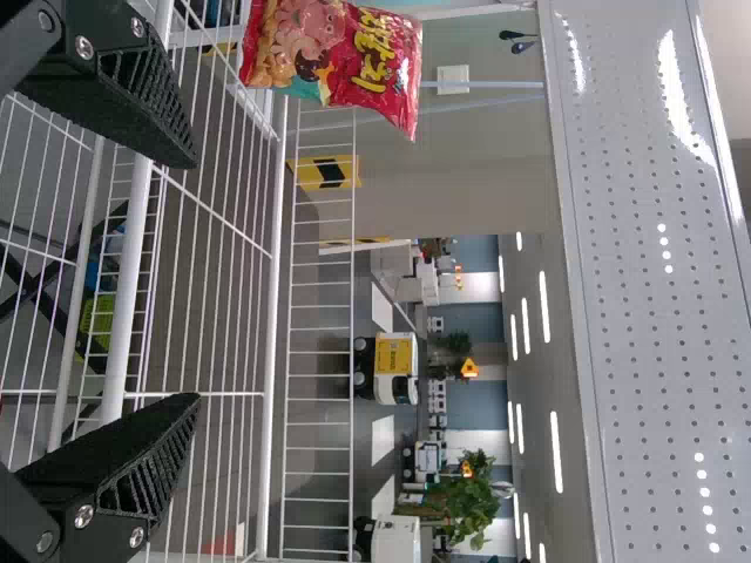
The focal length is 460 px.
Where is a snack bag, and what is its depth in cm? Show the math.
Pixel: (332, 52)
Edges: (246, 31), (419, 81)
Apparent span = sqrt((419 - 246)^2 + (81 - 31)^2) = 180 px
Actual span ≈ 21.5 cm
Distance = focal length * actual span / apparent span = 460 * 21.5 / 180 = 54.9 cm
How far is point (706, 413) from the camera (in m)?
0.454
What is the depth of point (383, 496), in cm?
639.1
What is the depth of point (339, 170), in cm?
174.9
